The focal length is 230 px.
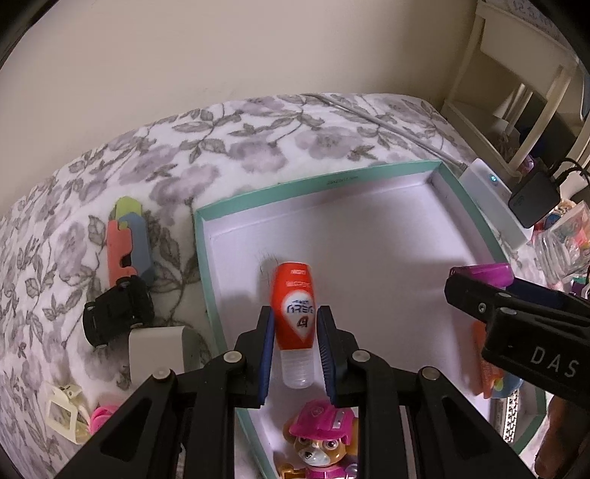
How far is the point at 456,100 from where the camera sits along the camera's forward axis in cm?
34.5

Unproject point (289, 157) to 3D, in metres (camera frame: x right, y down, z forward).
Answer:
(-0.006, -0.081, 0.221)

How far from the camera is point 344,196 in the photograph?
192 millimetres

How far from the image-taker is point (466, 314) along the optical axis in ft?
0.48

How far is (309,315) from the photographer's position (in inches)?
4.84

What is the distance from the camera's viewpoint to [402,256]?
17.0 centimetres

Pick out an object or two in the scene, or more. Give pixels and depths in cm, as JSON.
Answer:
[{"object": "teal-rimmed box", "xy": [370, 175], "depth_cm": 18.4}, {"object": "orange tube", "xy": [294, 308], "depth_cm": 12.2}]

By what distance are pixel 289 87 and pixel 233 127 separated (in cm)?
13.2

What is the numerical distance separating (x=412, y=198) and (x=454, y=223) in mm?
51

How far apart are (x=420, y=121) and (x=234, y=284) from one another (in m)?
0.35

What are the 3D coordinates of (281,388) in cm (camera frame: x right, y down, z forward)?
(-0.8, 9.2, 12.2)

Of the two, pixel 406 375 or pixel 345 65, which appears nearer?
pixel 406 375

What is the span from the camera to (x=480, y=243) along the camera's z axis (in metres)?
0.17

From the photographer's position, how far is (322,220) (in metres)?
0.18

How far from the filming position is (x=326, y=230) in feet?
0.58

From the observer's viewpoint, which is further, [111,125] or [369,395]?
[111,125]

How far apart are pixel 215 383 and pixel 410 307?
0.14 m

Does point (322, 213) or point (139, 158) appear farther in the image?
point (139, 158)
